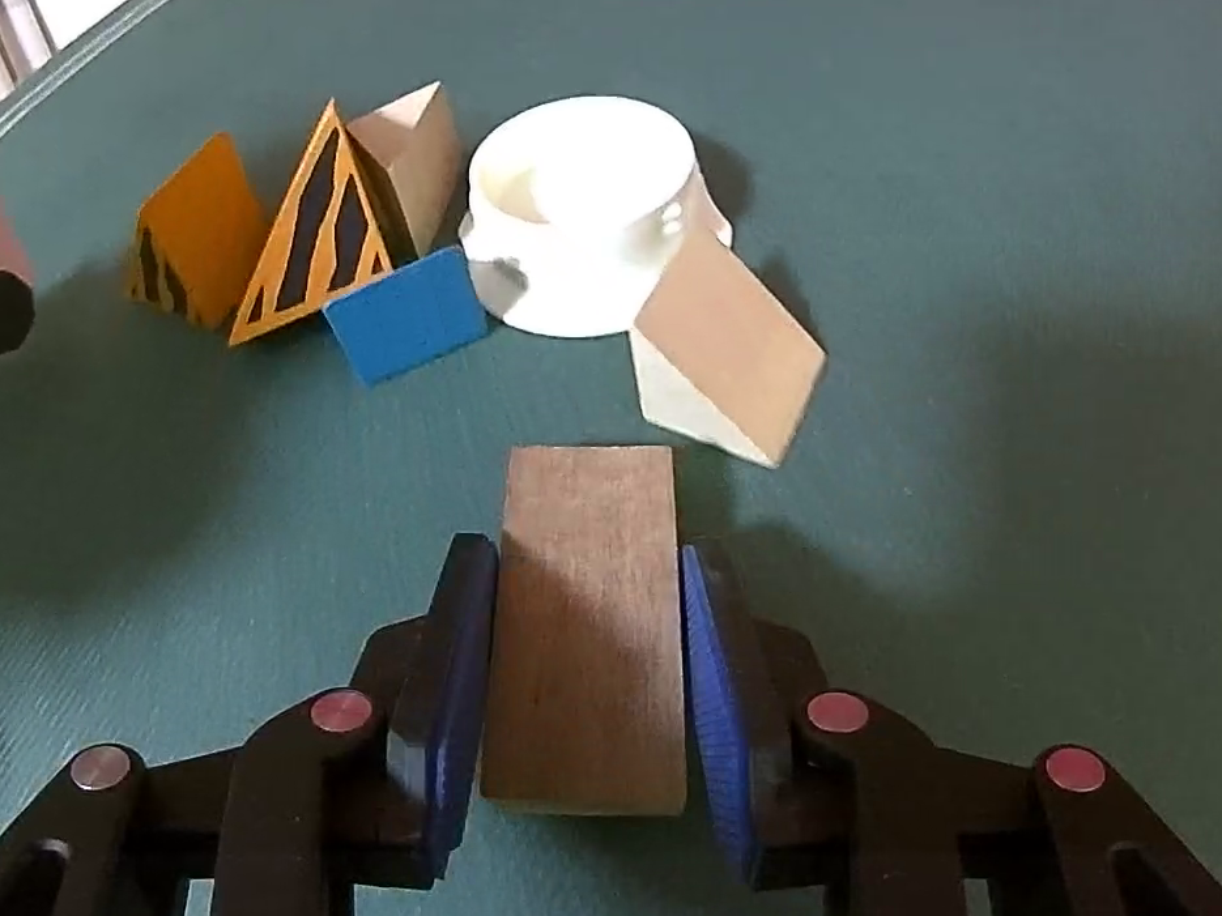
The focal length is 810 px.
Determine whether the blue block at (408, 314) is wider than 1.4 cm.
Yes
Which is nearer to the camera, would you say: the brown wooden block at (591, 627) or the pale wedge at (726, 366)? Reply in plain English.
Depth-wise, of the brown wooden block at (591, 627) and the pale wedge at (726, 366), the nearer is the brown wooden block.
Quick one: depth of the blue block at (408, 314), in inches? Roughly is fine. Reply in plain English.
Seen from the camera, the blue block at (408, 314) lies at a depth of 6 in.
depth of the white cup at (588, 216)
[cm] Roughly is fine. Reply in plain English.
The estimated depth of the white cup at (588, 216) from the camera is 16 cm.
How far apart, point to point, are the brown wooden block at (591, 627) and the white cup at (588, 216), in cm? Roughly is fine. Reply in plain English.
The Euclidean distance from the brown wooden block at (591, 627) to the white cup at (588, 216) measures 8 cm.
